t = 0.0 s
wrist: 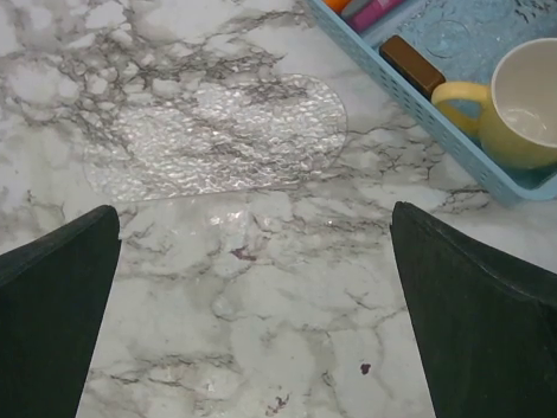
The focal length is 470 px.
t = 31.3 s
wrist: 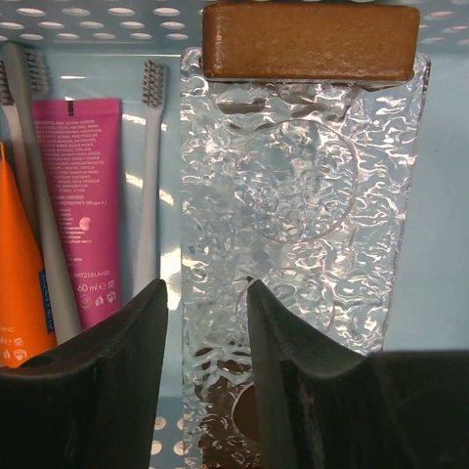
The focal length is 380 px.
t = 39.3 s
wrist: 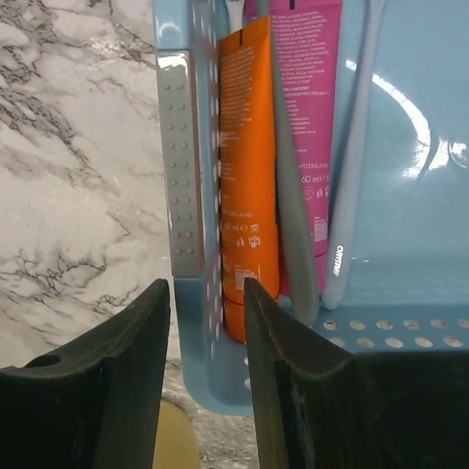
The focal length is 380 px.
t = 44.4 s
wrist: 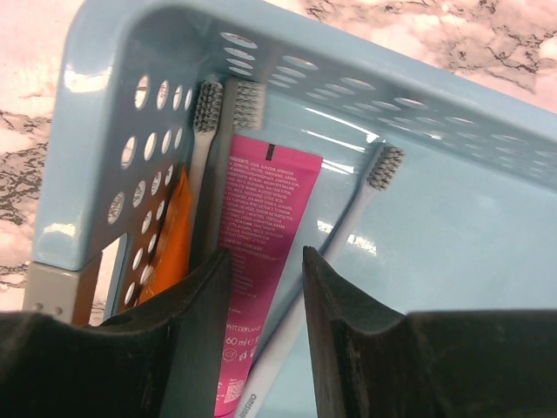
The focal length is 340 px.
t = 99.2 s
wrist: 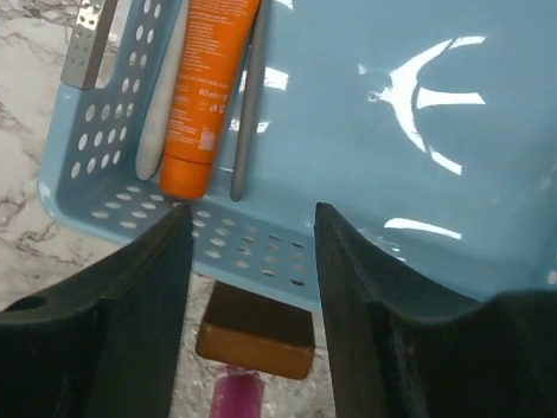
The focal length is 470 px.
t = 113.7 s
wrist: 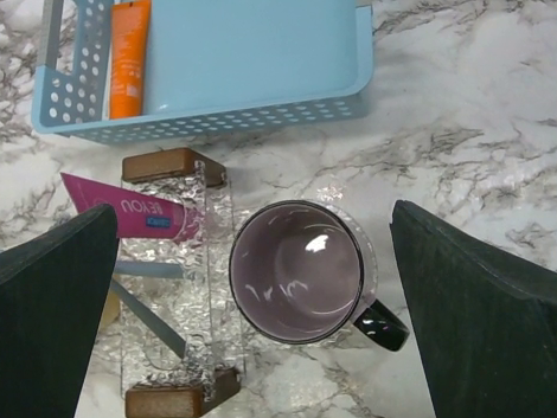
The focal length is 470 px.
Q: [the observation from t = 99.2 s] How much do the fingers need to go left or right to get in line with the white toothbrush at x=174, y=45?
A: My estimate is 5.2cm left.
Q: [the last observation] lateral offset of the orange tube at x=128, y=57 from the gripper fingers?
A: Maybe 13.5cm left.
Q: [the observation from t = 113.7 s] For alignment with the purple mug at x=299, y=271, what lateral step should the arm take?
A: Probably 2.8cm right.
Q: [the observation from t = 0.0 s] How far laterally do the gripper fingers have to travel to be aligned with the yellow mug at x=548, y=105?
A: Looks like 21.0cm right.
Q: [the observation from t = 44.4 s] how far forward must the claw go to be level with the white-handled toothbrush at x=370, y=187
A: I'd say 3.0cm.
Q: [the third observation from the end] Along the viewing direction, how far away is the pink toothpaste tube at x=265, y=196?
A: 14.6cm.
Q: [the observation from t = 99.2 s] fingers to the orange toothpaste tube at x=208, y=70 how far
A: I estimate 13.3cm.
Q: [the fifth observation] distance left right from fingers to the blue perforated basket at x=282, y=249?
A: Something like 1.2cm right.
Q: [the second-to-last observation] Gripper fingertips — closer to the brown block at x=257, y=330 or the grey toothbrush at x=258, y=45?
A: It's the brown block.
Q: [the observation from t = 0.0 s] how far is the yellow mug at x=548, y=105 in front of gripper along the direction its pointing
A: Looks like 16.6cm.
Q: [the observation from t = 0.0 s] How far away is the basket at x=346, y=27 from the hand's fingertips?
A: Close to 28.4cm.
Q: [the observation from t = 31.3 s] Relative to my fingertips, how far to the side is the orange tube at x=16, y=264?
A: Probably 8.4cm left.
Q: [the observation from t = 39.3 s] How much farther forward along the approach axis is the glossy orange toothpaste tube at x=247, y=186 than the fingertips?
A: Around 4.9cm forward.
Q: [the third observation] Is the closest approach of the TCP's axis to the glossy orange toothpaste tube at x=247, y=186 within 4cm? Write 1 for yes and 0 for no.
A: 1
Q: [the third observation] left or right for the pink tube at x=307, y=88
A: Hmm, right.
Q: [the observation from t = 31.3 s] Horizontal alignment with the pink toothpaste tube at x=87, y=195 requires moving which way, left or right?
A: My answer: left.
